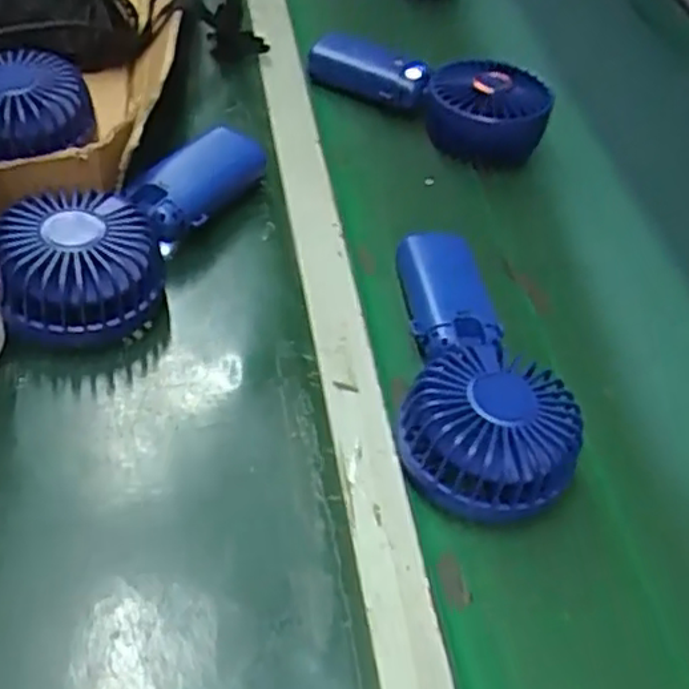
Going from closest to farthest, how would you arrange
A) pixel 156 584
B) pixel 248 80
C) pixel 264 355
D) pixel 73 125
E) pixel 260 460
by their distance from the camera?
pixel 156 584 → pixel 260 460 → pixel 264 355 → pixel 73 125 → pixel 248 80

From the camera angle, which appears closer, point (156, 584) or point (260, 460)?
point (156, 584)

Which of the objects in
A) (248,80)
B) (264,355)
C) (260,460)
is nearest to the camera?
(260,460)

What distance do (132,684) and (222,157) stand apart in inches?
11.86

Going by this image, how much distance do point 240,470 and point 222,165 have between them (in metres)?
0.198

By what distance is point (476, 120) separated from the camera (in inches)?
22.11

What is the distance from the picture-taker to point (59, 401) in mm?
413

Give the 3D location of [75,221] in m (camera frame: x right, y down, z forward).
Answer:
(-0.137, -0.063, 0.412)

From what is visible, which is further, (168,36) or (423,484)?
(168,36)

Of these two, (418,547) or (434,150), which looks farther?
(434,150)

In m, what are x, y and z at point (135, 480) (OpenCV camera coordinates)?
(-0.097, 0.063, 0.374)

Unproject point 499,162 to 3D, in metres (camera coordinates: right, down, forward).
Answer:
(0.111, -0.130, 0.586)

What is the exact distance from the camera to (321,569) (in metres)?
0.356

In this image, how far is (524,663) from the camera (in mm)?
356

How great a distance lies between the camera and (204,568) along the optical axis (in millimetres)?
353

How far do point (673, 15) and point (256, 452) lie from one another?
34.06 inches

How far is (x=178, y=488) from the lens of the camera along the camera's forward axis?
1.225ft

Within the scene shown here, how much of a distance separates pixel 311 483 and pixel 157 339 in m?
0.124

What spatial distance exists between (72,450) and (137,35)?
34.8cm

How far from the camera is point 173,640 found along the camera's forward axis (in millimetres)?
329

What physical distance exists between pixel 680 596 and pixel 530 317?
0.173 meters

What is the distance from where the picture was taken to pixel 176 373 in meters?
0.417

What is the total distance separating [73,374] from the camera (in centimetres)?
41.7
